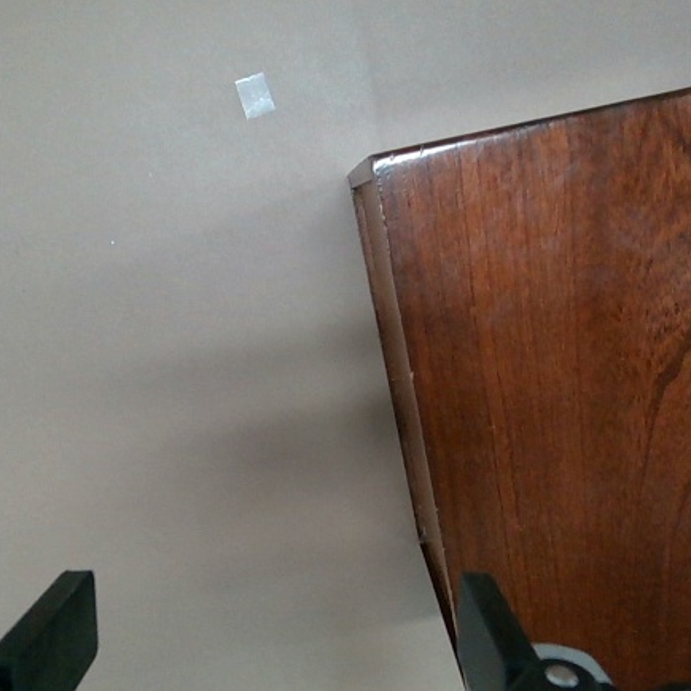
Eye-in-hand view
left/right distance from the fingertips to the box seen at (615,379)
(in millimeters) 168 millimeters right
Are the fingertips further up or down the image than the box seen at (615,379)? down
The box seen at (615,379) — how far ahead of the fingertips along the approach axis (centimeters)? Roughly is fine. 17 centimeters
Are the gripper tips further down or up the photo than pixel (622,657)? up
